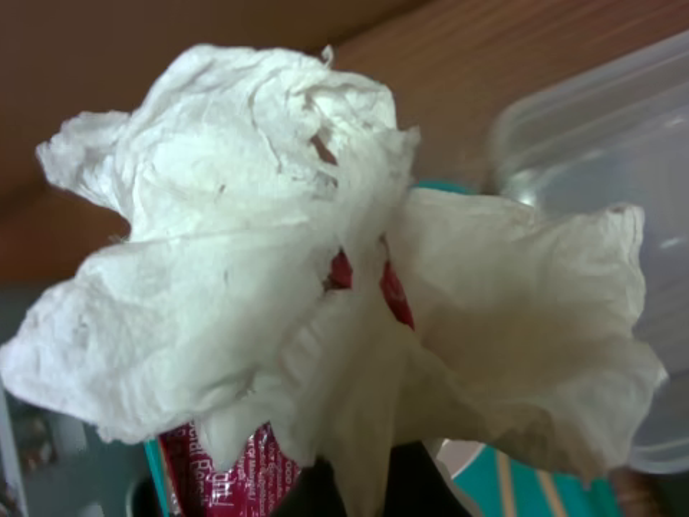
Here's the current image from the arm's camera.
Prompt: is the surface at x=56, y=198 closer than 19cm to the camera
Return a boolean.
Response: False

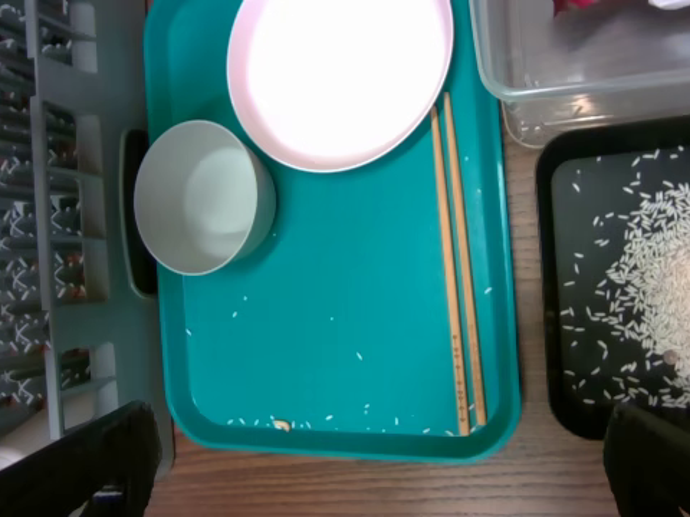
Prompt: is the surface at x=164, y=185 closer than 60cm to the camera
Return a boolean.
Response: True

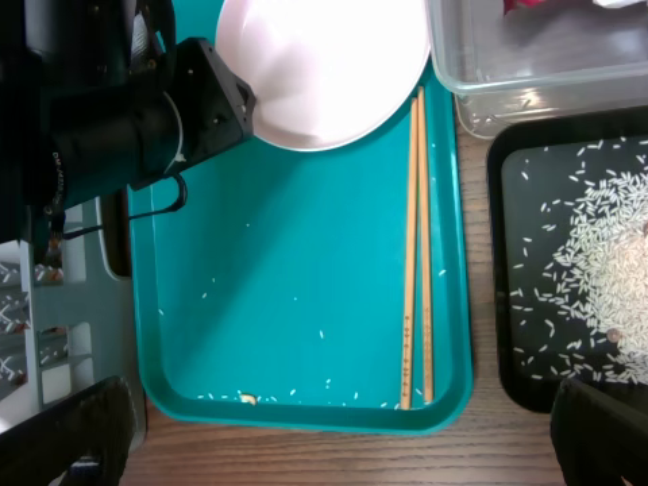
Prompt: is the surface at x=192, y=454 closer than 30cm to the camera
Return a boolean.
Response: False

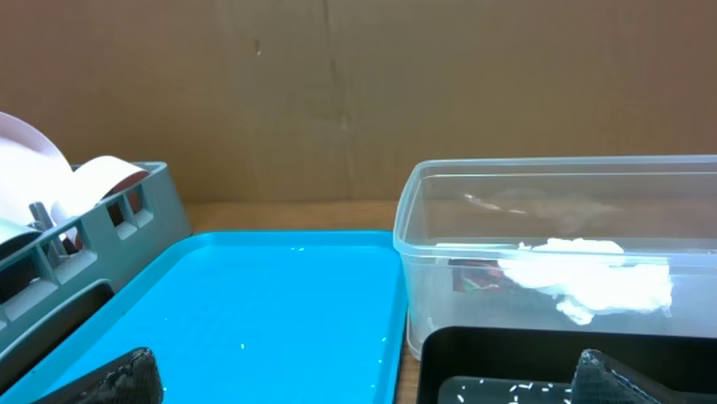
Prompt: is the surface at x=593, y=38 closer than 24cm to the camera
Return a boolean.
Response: False

